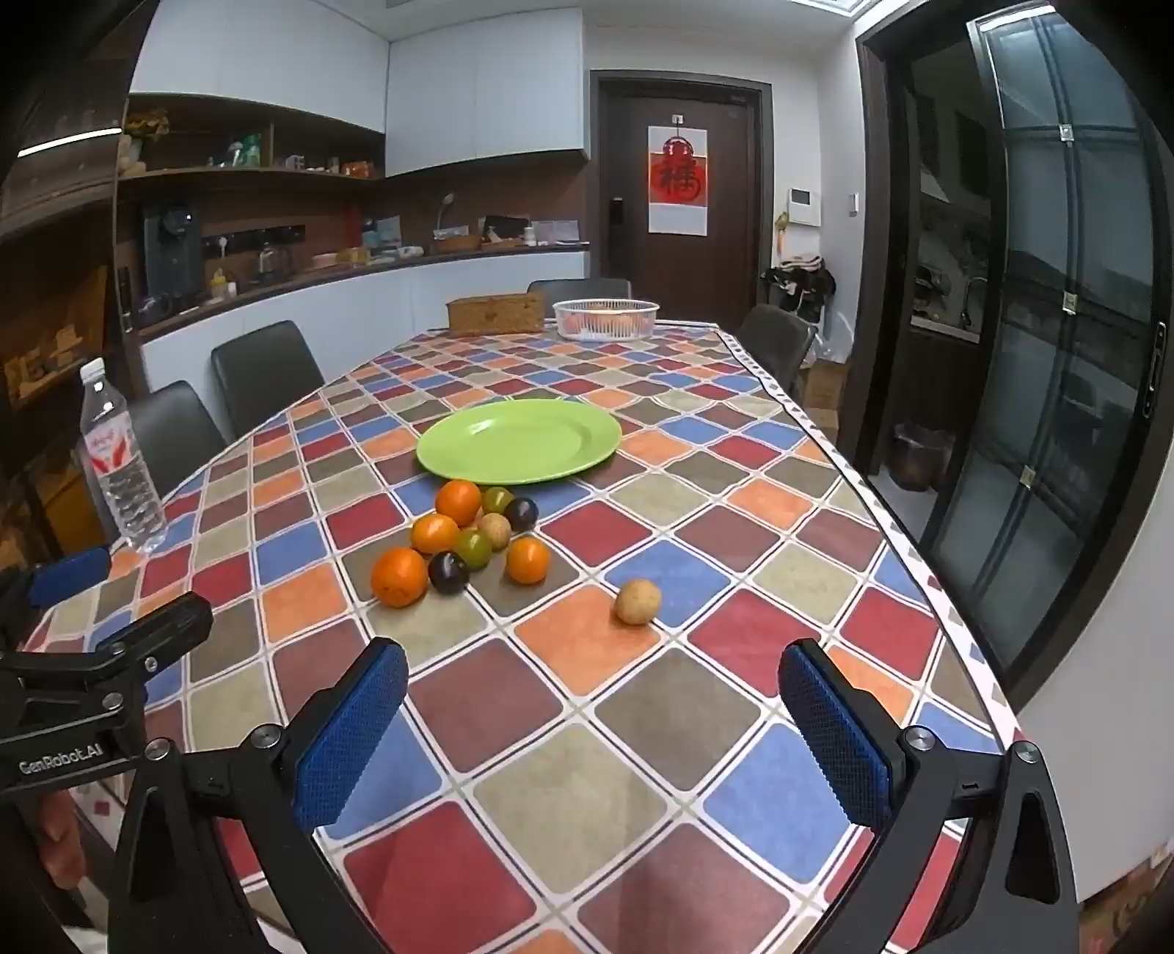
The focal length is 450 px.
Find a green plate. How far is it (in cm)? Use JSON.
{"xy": [503, 442], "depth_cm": 49.3}
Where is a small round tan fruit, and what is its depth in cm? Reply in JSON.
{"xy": [637, 601], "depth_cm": 26.3}
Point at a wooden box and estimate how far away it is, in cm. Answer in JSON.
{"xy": [491, 312], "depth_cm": 108.0}
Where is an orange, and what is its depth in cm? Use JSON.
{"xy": [401, 571], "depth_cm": 26.8}
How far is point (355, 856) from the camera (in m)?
0.14
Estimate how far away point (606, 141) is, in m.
1.90
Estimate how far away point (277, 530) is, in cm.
35.6
